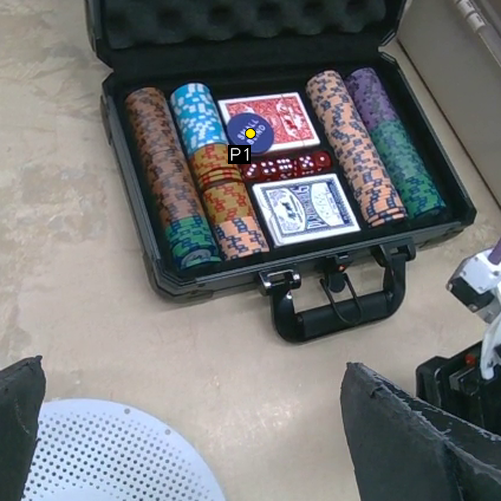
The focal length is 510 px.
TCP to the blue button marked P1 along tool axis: 14.0 inches
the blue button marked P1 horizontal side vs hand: Right
